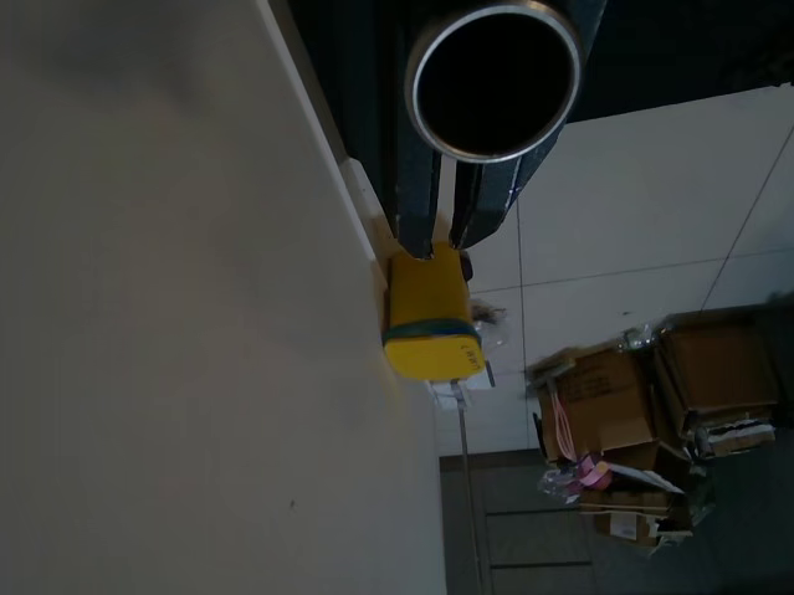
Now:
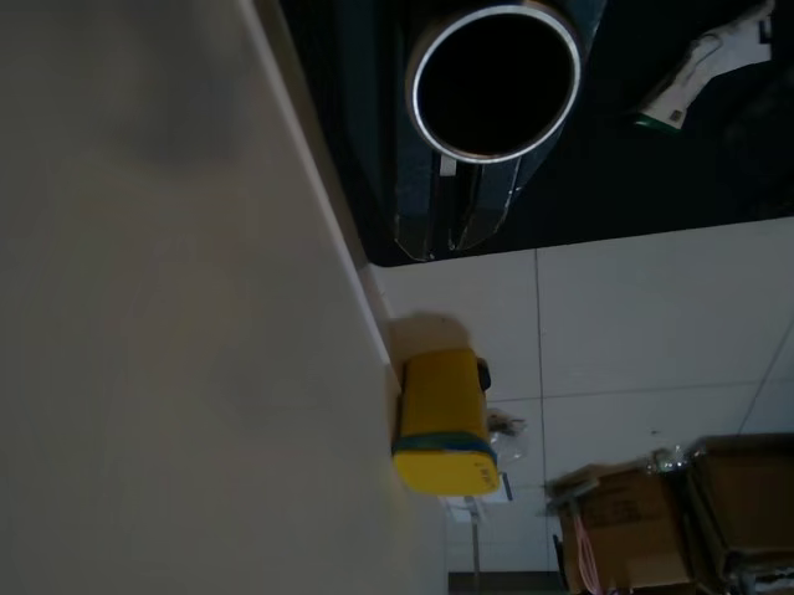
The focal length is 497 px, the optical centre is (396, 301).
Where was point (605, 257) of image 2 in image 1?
[582, 139]
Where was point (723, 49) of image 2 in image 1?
out of view
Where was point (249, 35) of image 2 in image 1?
out of view
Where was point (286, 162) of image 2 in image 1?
[259, 47]
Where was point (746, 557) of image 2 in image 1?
[702, 415]
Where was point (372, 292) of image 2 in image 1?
[353, 187]
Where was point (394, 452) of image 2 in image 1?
[384, 342]
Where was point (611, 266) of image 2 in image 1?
[588, 148]
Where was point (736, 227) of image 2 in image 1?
[710, 102]
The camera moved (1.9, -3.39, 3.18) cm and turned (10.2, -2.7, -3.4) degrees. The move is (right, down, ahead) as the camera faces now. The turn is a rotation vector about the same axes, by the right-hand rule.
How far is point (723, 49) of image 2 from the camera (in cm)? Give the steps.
In image 1: out of view, so can't triangulate
Depth by eye ≈ 65.1 cm
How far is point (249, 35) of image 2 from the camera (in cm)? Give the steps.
In image 1: out of view, so can't triangulate
Depth by eye ≈ 62.3 cm
